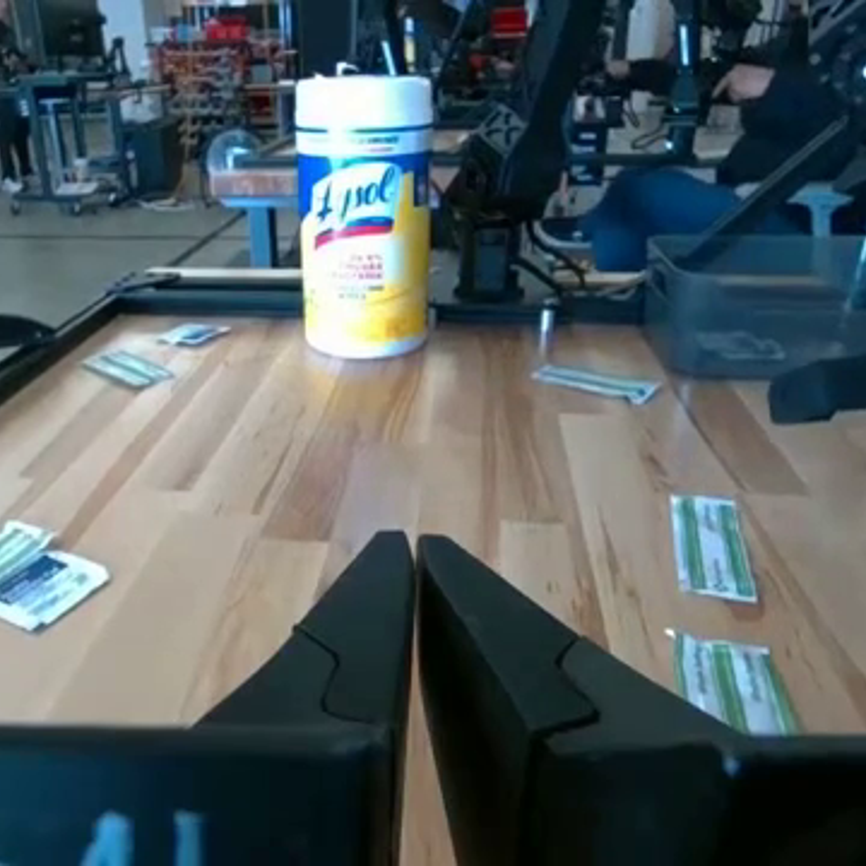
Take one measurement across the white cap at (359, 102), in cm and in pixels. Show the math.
Physical size ≈ 10.1 cm
Opposite edges: (297, 102), (431, 102)
Apparent size = 431 - 297 = 134 px
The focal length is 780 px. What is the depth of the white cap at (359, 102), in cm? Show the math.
Depth = focal length * physical size / apparent size = 780 * 10.1 / 134 = 58.8 cm
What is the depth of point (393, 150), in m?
0.579
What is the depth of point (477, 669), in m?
0.075
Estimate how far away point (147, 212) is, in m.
4.559
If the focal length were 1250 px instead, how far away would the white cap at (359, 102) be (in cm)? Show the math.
Depth = focal length * physical size / apparent size = 1250 * 10.1 / 134 = 94.2 cm
